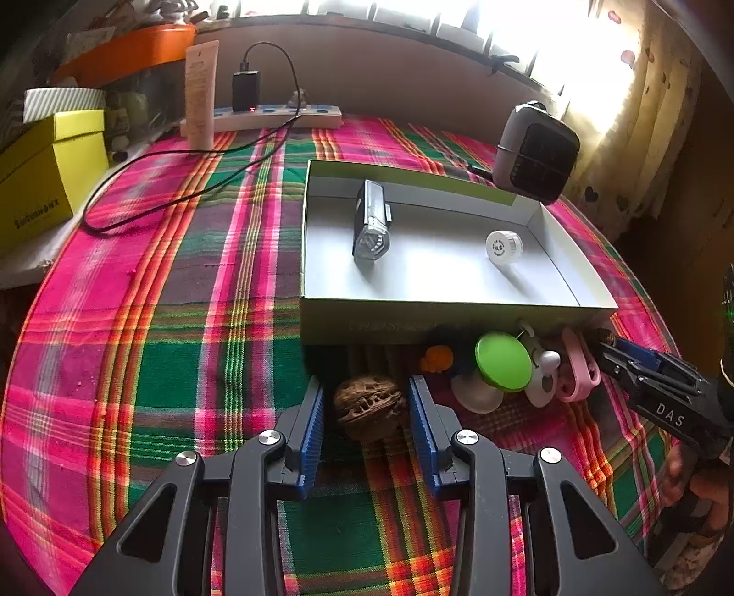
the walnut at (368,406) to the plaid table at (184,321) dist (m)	0.110
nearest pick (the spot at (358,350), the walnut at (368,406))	walnut at (368,406)
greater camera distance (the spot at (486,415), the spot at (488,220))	spot at (488,220)
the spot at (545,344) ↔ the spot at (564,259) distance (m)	0.135
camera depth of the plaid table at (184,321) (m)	0.133
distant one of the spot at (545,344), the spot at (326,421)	spot at (545,344)
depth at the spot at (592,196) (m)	0.582
